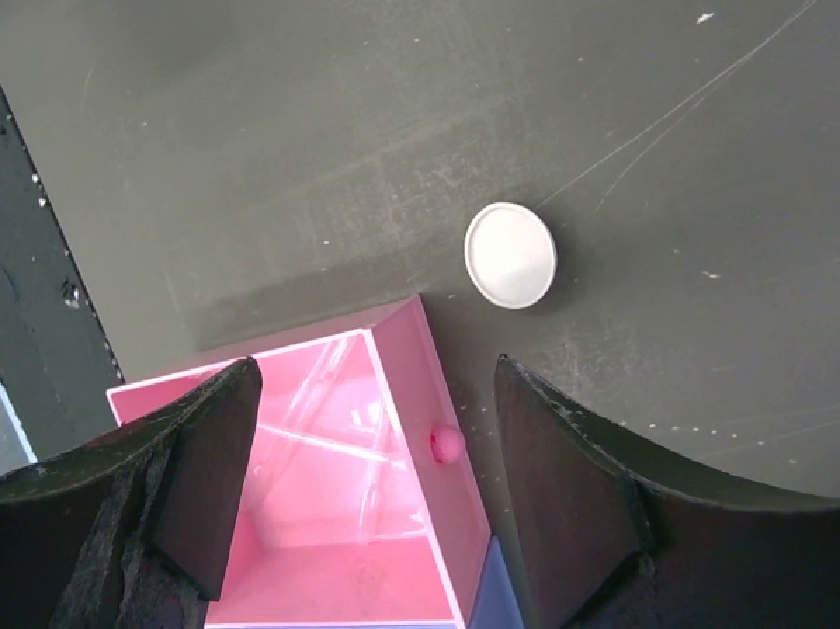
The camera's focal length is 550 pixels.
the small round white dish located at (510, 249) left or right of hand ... right
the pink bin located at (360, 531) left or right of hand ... left
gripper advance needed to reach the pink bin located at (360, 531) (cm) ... 2.9
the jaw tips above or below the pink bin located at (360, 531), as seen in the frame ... above
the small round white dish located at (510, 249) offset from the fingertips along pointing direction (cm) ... 11.3
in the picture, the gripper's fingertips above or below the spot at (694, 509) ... above
